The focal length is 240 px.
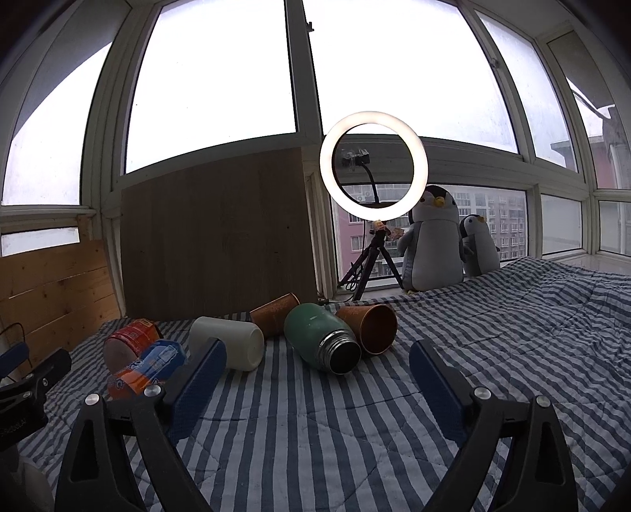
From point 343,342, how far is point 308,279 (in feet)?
0.954

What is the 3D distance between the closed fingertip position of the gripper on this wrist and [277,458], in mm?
137

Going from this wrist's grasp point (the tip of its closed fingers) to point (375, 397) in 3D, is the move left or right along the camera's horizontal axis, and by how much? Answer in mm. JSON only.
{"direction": "right", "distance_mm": 64}

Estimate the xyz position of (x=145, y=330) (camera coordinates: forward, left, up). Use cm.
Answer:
(31.4, 27.5, -9.2)

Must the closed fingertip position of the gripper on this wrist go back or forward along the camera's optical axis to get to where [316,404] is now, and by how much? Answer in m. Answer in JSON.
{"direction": "forward", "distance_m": 0.112}

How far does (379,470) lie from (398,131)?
53.3 centimetres

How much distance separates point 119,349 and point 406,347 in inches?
16.76

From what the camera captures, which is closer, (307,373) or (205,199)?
(307,373)

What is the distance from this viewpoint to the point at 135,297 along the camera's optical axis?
537 mm

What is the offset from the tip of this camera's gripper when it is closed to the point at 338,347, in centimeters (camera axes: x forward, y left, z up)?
(14.9, -2.5, -5.1)

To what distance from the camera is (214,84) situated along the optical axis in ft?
1.758

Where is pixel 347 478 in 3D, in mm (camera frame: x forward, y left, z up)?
(139, -24, -161)

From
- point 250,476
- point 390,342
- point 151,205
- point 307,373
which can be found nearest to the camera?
point 250,476

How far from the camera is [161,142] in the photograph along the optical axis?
562 millimetres

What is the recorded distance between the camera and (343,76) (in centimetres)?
56.5

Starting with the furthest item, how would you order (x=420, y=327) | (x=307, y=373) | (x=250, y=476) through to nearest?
(x=420, y=327) > (x=307, y=373) > (x=250, y=476)

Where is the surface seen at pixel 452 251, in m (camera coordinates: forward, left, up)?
(0.574, -0.362, 0.057)

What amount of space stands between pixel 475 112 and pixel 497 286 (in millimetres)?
652

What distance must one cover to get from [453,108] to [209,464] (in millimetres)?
1044

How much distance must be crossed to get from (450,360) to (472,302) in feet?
0.804

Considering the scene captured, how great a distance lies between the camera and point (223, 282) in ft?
1.795

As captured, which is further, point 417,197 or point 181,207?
point 181,207

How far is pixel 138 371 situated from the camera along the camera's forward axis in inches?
8.15

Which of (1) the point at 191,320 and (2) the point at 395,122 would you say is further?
(1) the point at 191,320

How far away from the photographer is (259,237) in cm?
54.9

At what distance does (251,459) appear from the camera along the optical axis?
0.541 feet

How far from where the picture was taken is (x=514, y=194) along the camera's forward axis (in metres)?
0.699
